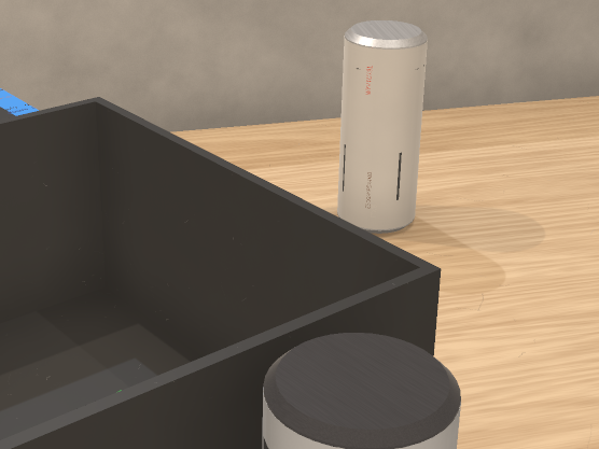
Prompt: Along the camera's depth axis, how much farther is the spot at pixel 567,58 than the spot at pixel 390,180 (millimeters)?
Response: Just about 271 mm.

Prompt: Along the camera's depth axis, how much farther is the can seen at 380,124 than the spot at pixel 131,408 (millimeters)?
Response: Just about 354 mm.

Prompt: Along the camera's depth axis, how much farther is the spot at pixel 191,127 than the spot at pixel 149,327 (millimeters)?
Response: Just about 303 mm.

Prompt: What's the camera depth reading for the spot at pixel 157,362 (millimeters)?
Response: The camera is 607 mm from the spot at pixel 157,362.

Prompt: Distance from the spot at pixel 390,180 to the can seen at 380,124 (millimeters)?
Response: I get 40 mm.

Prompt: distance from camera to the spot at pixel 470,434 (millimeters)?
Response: Roughly 566 mm from the viewpoint.

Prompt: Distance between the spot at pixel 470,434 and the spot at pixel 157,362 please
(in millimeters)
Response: ~167 mm

